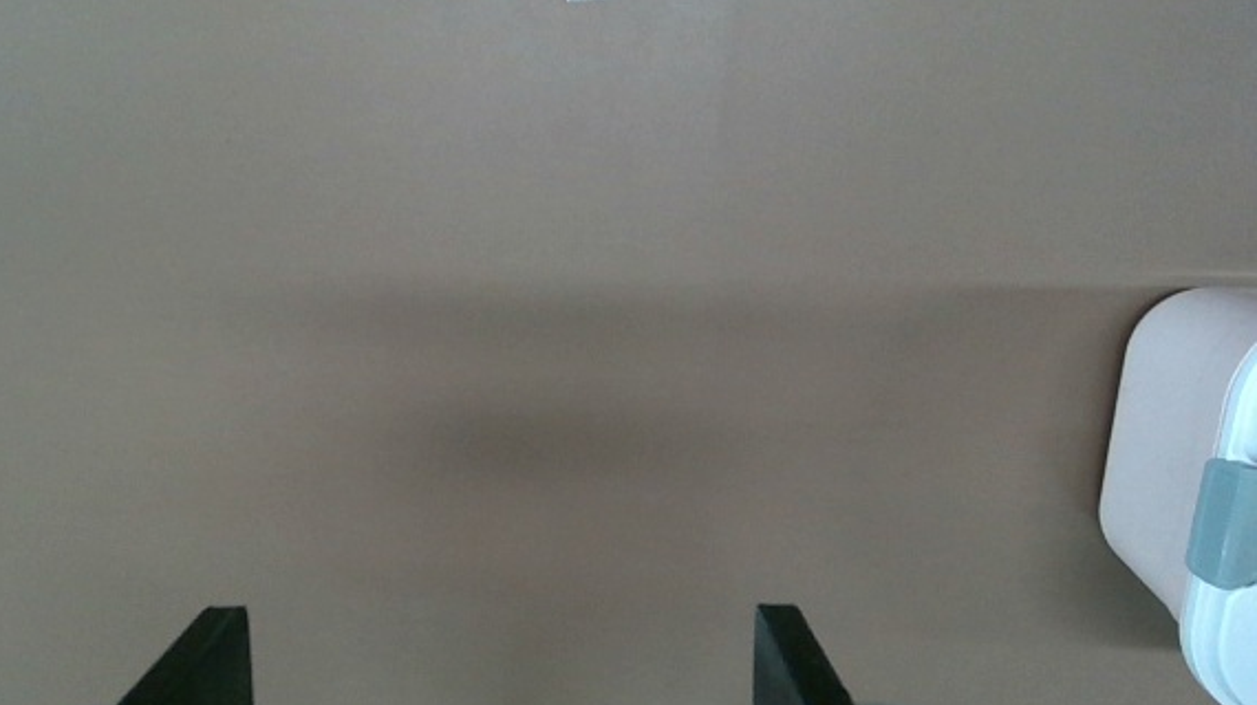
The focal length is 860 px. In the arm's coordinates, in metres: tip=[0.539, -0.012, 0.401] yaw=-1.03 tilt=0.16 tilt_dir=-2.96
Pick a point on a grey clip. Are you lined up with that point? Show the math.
Grey clip: at (1225, 518)
Where the gripper would land: (576, 254)
Offset right in the picture ≈ 0.321 m
Offset up in the picture ≈ -0.108 m
Picture right, in the arm's axes = (cos(yaw), sin(yaw)) = (cos(-1.03), sin(-1.03)) = (0.515, -0.857)
Picture up, in the arm's axes = (-sin(yaw), cos(yaw)) = (0.857, 0.515)
Move = offset right × picture right + offset up × picture up = 0.321 × (0.515, -0.857) + (-0.108) × (0.857, 0.515) = (0.073, -0.331) m
New position = tip + move = (0.539, -0.012) + (0.073, -0.331) = (0.612, -0.343) m
Distance to move = √(0.073² + (-0.331)²) = 0.339 m
Lined up (within 0.02 m)? 0.339 ≥ 0.02, so no
